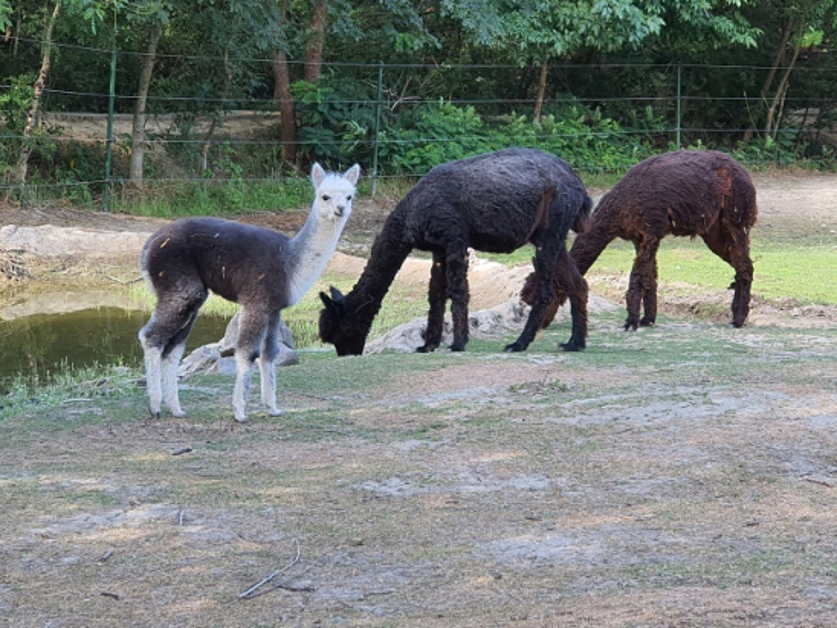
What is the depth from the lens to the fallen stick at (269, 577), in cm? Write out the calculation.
Opposite edges: (241, 599), (301, 544)
Actual span across the line of sight ≈ 29.4 cm
Span in pixels = √((301 − 241)² + (599 − 544)²) = 81 px
Focal length ≈ 1270 px
Depth = focal length × actual span / span in pixels = 1270 × 29.4 / 81 = 461.0 cm
